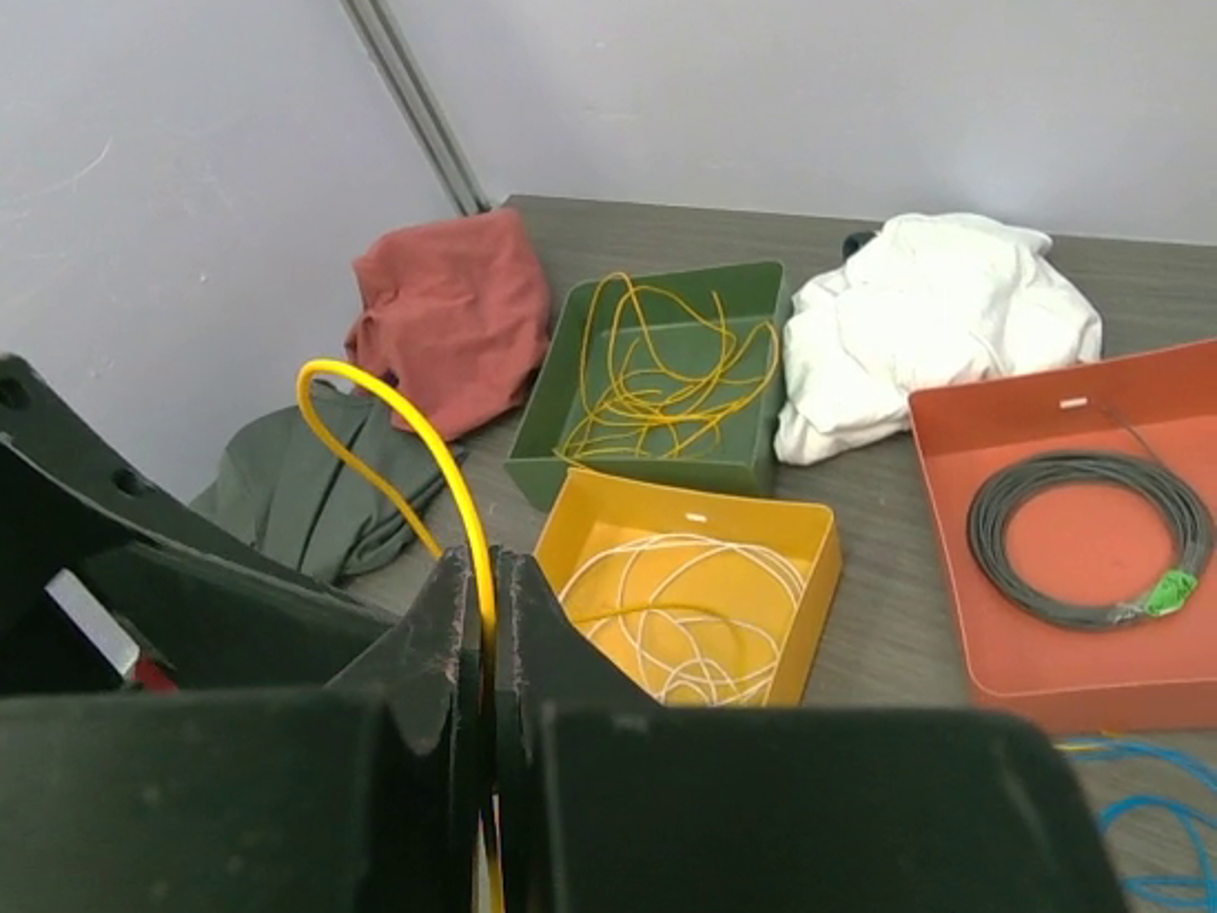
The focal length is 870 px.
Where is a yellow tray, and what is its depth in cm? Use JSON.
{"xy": [604, 513], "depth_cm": 62.7}
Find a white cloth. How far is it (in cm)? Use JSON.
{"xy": [954, 300], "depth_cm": 56.2}
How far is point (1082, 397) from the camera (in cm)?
51.4
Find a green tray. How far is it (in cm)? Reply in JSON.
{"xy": [732, 466], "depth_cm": 55.1}
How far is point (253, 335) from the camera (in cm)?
85.5
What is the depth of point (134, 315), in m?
0.763
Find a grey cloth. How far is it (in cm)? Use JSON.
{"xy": [282, 495], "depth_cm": 71.4}
